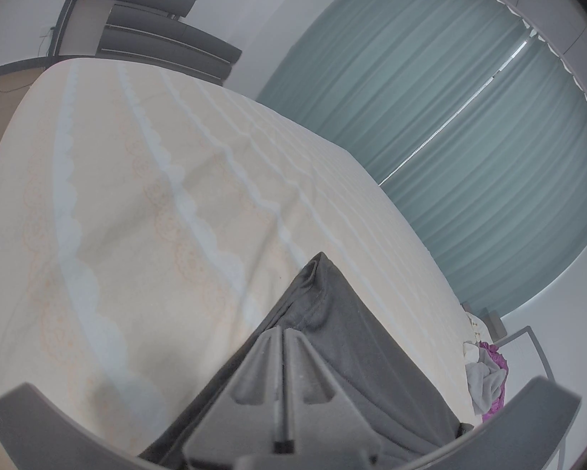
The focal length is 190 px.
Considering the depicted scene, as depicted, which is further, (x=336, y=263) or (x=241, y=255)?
(x=336, y=263)

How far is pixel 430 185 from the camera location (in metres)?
1.239

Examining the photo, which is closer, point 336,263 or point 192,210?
point 192,210

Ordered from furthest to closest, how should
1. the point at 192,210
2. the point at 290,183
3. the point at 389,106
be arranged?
1. the point at 389,106
2. the point at 290,183
3. the point at 192,210

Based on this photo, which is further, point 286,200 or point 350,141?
point 350,141

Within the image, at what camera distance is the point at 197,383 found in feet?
0.207

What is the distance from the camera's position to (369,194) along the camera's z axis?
2.109 feet

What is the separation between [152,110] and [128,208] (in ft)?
0.502

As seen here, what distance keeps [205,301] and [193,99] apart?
0.307m

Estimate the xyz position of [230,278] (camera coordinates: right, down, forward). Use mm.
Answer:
(-40, 27, 111)

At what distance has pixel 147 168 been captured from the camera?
10.9 centimetres

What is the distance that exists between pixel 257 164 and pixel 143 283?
19.4 centimetres

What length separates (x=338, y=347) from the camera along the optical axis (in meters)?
0.116

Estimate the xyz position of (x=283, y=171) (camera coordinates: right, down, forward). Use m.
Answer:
(-0.014, -0.094, 0.264)

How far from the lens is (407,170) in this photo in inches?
51.08

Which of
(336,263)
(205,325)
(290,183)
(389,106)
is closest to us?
(205,325)

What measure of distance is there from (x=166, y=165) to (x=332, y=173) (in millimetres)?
402

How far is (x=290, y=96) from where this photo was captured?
1602 mm

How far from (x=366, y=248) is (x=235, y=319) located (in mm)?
251

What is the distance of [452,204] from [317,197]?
151.4 centimetres

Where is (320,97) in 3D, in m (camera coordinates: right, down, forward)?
(0.264, -1.263, 1.469)

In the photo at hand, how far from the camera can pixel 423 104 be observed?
1.080m

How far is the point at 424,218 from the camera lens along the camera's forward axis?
1.322 metres
